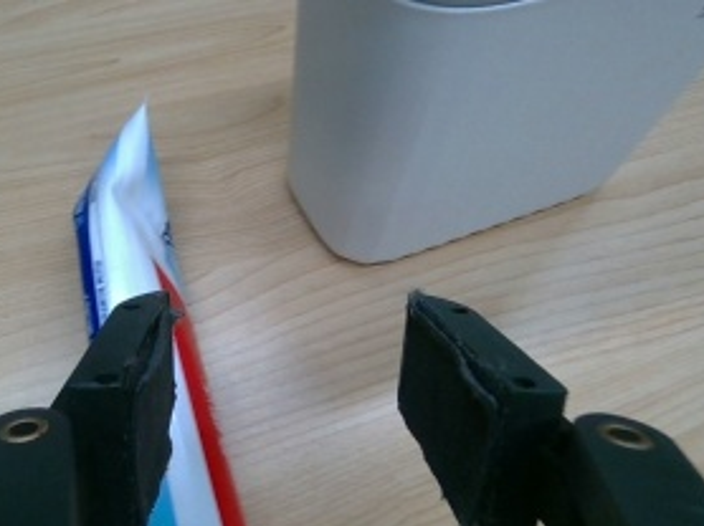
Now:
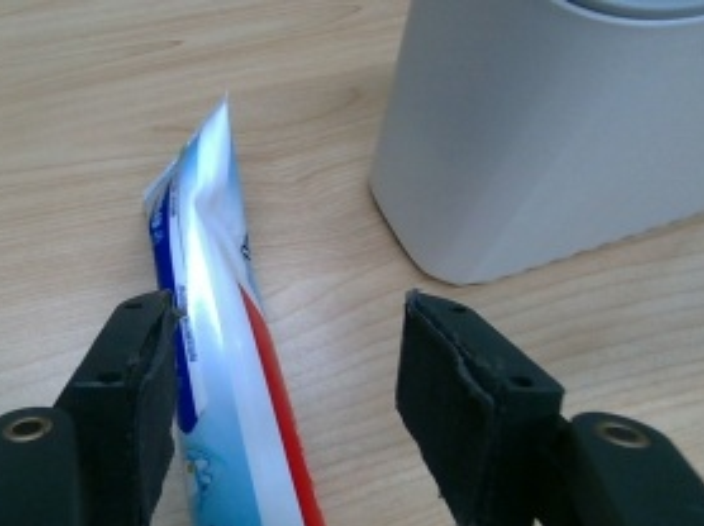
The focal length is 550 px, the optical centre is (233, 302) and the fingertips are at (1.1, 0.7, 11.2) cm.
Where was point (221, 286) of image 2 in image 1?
[140, 272]
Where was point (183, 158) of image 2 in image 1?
[105, 153]
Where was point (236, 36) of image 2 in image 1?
[169, 54]
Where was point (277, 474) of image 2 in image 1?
[186, 440]
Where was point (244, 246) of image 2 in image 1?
[165, 234]
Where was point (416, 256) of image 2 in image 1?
[329, 241]
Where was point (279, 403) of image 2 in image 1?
[196, 375]
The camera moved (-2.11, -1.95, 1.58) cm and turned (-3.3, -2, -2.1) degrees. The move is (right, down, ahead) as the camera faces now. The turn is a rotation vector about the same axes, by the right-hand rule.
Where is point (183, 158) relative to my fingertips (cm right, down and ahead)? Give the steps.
Same point in image 1: (105, 153)
Lens distortion: small
With the camera's turn undone = (105, 153) rotated by (3.3, 2, 2.1) degrees = (129, 115)
Shift in x = 129 − 183 = -54 px
Pixels from centre = 129 − 233 = -104 px
Depth = (focal length × move right − pixels from centre × move ahead) / shift = (550 × (-2.11) − (-104) × 1.58) / (-54) = (-1160.5 − (-164.32)) / (-54) = -996.18 / (-54) = 18.4 cm
Right of the camera = (x − centre x) × depth / focal length = (183 − 233) × 18.4 / 550 = -1.7 cm
Down from the camera = (y − centre y) × depth / focal length = (158 − 302) × 18.4 / 550 = -4.8 cm
Offset = (right, down, depth) − fingertips = (-1.7, -4.8, 18.4) − (1.1, 0.7, 11.2) = (-2.8, -5.5, 7.2) cm
Between the fingers? no
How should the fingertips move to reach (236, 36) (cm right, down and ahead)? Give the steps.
Same point in image 1: (169, 54)
Lens distortion: small
With the camera's turn undone = (169, 54) rotated by (3.3, 2, 2.1) degrees = (197, 14)
Shift in x = 197 − 236 = -39 px
Pixels from centre = 197 − 233 = -36 px
Depth = (focal length × move right − pixels from centre × move ahead) / shift = (550 × (-2.11) − (-36) × 1.58) / (-39) = (-1160.5 − (-56.88)) / (-39) = -1103.62 / (-39) = 28.3 cm
Right of the camera ≈ 0.2 cm
Down from the camera ≈ -13.8 cm
Offset = (right, down, depth) − fingertips = (0.2, -13.8, 28.3) − (1.1, 0.7, 11.2) = (-0.9, -14.5, 17.1) cm
Between the fingers? no
